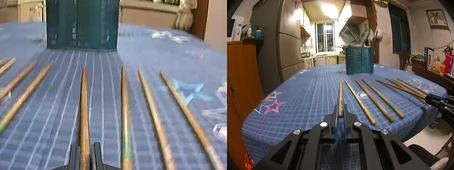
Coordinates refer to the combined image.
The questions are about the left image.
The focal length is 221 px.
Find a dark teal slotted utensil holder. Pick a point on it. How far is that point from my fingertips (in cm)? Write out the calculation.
Where the fingertips would meet: at (85, 152), depth ≈ 12.9 cm
Dark teal slotted utensil holder: at (82, 14), depth ≈ 39.8 cm
Forward = object depth − fingertip depth = 39.8 − 12.9 = 26.9 cm
Right of the fingertips ≈ -0.3 cm
Down from the fingertips ≈ -18.3 cm
Total distance = √(forward² + right² + down²) = √(26.9² + (-0.3)² + (-18.3)²) = 32.5 cm
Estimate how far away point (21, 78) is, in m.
0.294
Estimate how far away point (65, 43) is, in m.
0.431
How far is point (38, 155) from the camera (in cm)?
15.9
